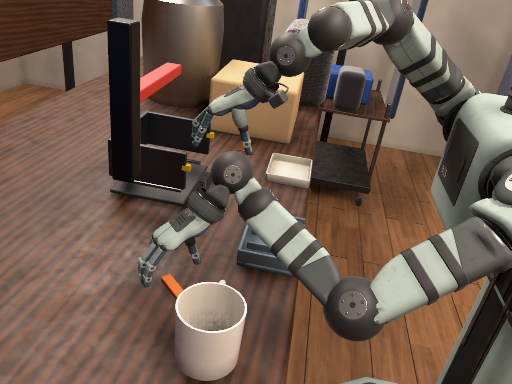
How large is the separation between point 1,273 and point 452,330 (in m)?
1.94

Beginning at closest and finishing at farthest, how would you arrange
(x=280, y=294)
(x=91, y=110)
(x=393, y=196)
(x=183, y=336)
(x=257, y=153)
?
(x=183, y=336) < (x=280, y=294) < (x=257, y=153) < (x=91, y=110) < (x=393, y=196)

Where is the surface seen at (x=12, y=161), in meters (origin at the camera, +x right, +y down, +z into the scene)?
(-0.618, -0.077, 1.116)

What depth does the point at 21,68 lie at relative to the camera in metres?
4.30

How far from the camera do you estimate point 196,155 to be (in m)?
1.29

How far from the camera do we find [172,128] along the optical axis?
3.806ft

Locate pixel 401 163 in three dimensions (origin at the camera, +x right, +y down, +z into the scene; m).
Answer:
(1.247, -0.244, 3.770)

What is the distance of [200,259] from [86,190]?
1.326 feet

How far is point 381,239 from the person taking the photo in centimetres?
266.4

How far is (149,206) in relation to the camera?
1.01m

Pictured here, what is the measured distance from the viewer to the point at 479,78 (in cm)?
368.0

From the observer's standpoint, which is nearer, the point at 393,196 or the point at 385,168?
the point at 393,196

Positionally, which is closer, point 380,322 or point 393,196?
point 380,322

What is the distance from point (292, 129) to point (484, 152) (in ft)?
2.68

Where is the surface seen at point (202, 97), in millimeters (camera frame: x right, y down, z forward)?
(-201, -354, 1649)

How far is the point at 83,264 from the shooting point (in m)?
0.81

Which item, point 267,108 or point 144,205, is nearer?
point 144,205

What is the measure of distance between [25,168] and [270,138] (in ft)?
2.36

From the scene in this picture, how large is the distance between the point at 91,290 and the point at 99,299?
2.8 cm

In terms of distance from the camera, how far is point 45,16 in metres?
2.09

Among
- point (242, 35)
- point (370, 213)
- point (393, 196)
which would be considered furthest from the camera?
point (393, 196)

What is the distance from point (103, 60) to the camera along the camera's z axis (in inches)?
162.99

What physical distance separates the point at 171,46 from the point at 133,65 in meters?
0.86
